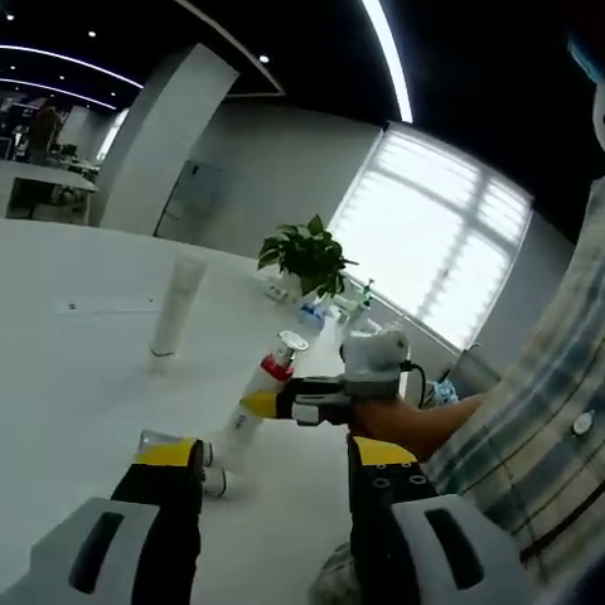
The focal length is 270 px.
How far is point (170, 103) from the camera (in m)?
1.803
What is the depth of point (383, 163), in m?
2.145
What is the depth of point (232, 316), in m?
0.714
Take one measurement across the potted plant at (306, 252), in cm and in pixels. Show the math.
True span ~ 31.7 cm
Endpoints: (278, 235), (342, 275)
Span in the image = sqrt((342 - 278)**2 + (275 - 235)**2) = 75 px
